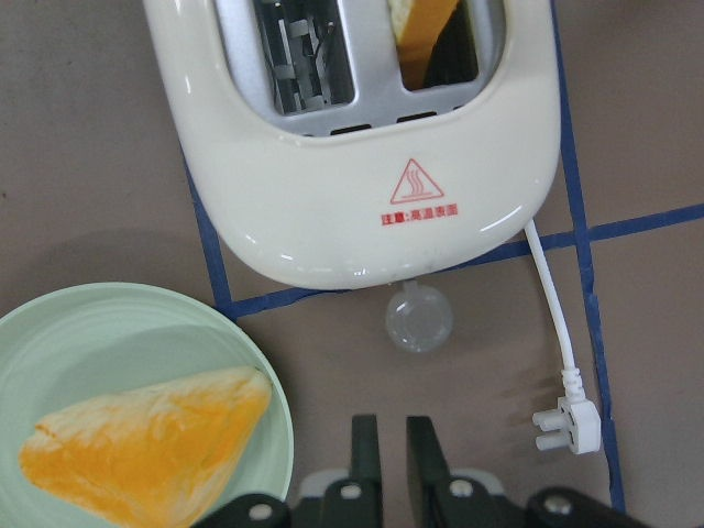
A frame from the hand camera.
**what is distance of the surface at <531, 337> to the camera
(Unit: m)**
0.341 meters

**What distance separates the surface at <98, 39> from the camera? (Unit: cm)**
29.2 centimeters

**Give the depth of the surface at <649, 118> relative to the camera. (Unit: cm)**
33.7 centimeters

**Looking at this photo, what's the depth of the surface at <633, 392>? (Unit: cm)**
35.4 centimeters

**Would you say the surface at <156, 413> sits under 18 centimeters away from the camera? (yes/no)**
no

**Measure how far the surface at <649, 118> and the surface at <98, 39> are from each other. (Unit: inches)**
13.7 inches

